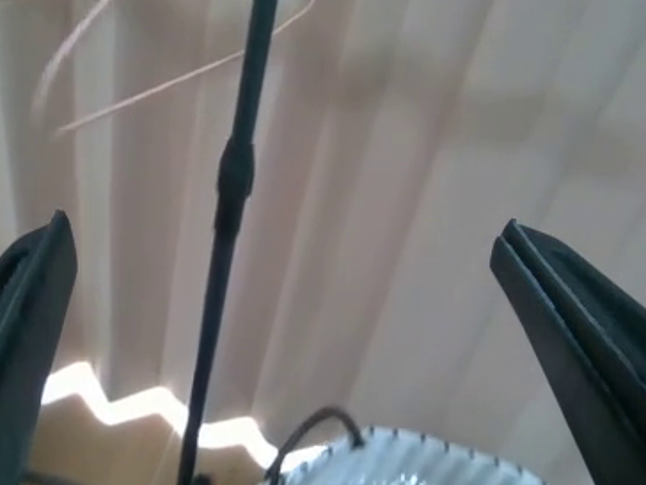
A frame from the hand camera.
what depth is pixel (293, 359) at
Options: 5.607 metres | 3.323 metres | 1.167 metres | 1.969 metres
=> 1.167 metres
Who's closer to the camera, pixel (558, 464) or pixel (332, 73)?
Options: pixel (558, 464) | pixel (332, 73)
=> pixel (332, 73)
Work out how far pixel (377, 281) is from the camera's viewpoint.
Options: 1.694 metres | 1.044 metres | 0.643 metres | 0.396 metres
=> 1.044 metres
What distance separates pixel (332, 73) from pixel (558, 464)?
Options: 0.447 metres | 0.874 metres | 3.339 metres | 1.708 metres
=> 0.874 metres
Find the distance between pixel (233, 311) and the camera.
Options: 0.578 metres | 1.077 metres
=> 1.077 metres
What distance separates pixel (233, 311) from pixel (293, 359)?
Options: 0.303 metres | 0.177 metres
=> 0.177 metres
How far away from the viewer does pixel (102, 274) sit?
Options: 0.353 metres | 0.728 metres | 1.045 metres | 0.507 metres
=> 1.045 metres
